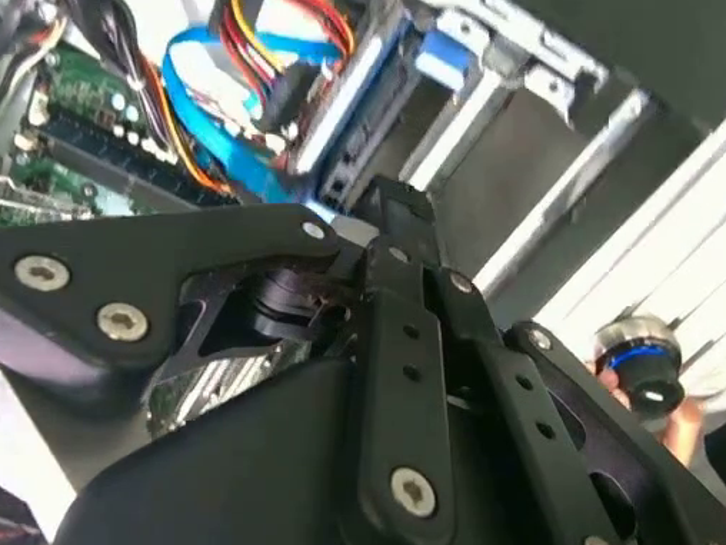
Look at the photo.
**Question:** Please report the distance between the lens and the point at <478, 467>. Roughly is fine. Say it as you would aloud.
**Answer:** Eight centimetres.

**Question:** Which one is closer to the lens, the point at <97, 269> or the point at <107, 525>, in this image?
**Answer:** The point at <107, 525>.

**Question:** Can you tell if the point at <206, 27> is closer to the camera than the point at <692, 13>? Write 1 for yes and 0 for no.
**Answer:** 0

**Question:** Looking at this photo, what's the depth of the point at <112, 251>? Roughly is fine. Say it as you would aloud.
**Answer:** Eight centimetres.

